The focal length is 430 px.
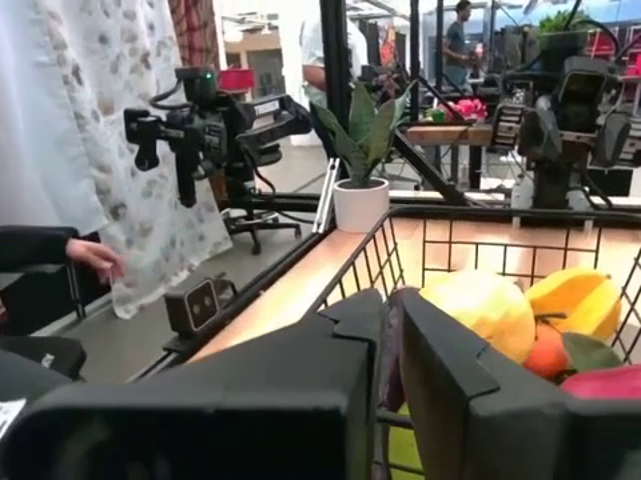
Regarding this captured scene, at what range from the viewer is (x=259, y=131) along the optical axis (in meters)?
0.845

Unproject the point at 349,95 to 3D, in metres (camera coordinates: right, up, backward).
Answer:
(0.049, 0.240, -0.717)

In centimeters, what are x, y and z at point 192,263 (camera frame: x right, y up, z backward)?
(-64.9, -11.9, -227.1)

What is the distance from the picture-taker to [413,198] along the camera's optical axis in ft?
2.750

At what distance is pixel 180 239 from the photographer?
7.109 ft

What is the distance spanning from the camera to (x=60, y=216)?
5.179 feet

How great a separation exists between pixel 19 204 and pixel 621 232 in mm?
1613

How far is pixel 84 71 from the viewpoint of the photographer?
1.648m

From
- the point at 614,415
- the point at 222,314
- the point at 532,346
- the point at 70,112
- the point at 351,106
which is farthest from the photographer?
the point at 70,112

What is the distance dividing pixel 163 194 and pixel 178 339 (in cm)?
171.9

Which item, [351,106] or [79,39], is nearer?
[351,106]

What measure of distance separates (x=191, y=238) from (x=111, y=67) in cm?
85.0

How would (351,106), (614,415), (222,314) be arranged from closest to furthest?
(614,415)
(222,314)
(351,106)

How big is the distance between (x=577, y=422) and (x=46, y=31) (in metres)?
1.885

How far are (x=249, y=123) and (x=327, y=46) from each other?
0.696 feet

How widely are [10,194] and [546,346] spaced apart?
1.578 m

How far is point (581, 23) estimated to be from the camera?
535 mm

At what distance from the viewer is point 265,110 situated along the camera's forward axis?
855 millimetres

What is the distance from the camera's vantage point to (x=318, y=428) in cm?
4.1

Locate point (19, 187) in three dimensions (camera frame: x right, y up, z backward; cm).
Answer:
(-93.7, 16.5, -140.5)

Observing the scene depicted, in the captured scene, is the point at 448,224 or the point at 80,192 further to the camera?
the point at 80,192

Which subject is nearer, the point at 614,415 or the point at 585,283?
the point at 614,415

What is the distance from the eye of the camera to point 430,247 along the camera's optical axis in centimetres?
65.2
